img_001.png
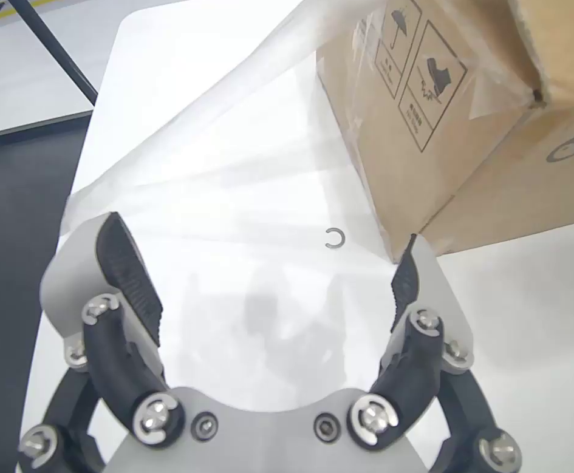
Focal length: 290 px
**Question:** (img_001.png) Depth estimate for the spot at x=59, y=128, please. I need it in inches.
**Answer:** 23.1 inches from the camera.

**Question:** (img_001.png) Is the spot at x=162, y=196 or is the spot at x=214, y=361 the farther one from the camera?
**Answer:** It's the spot at x=162, y=196.

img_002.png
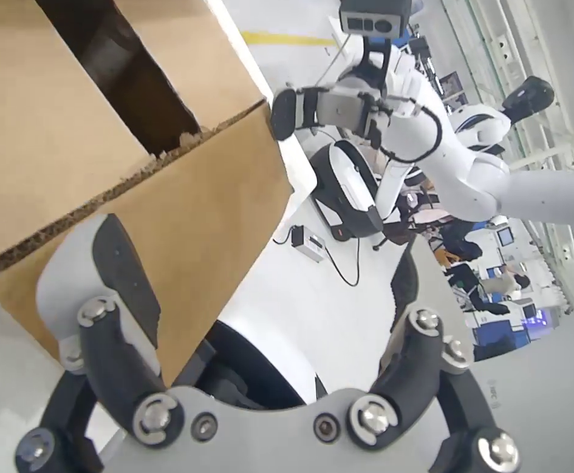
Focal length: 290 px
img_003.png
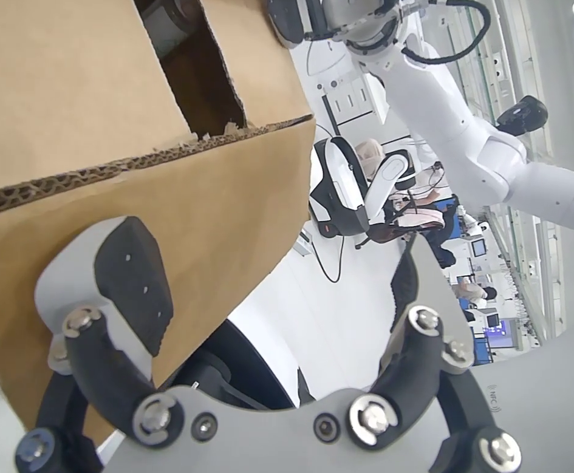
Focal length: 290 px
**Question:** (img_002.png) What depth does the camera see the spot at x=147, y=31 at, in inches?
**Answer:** Around 8.3 inches.

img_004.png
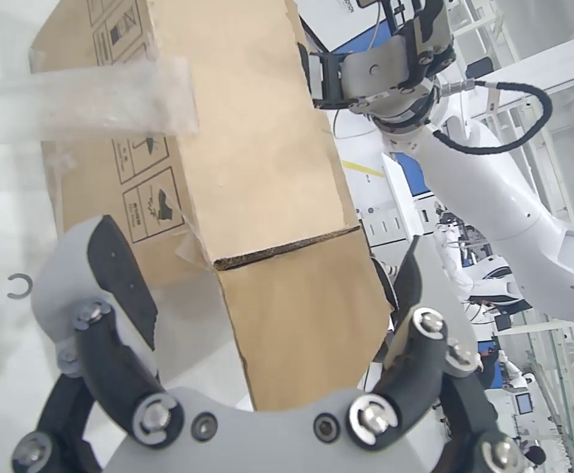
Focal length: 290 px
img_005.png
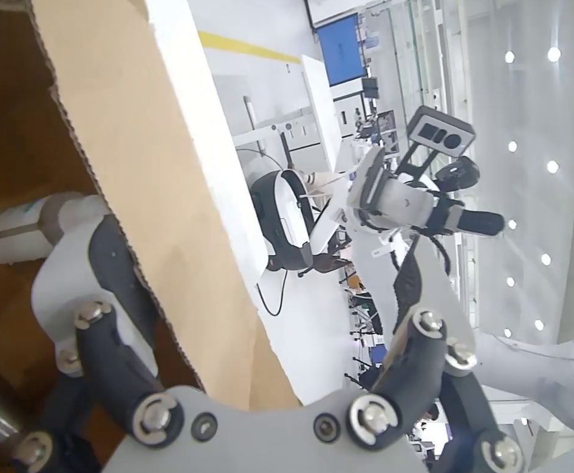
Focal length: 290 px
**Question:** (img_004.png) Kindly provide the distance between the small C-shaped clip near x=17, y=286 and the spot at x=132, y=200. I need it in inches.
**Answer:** I get 4.8 inches.

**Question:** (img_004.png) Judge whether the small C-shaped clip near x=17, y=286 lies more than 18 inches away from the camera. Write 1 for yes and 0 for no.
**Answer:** 0

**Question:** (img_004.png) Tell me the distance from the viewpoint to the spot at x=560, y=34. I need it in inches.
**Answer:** Roughly 159.0 inches from the viewpoint.

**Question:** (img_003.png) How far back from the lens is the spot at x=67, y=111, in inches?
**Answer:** 3.7 inches from the camera.

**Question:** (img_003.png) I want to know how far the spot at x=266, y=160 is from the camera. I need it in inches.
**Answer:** That's 8.2 inches.

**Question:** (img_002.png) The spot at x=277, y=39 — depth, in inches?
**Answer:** Estimated at 100.6 inches.

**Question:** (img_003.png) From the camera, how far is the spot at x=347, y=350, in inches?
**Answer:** Depth: 88.0 inches.

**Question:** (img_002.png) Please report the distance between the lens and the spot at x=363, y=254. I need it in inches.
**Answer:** Roughly 101.9 inches from the viewpoint.

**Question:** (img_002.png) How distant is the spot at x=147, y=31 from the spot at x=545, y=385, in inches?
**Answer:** ~21.3 inches

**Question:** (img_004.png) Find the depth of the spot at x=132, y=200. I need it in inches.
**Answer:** 6.7 inches from the camera.

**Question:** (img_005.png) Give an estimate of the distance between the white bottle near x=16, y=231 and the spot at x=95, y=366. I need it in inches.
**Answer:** 6.4 inches or so.

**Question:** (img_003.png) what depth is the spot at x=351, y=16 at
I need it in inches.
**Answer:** Estimated at 10.5 inches.

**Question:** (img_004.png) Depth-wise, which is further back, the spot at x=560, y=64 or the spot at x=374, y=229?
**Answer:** The spot at x=560, y=64 is farther.

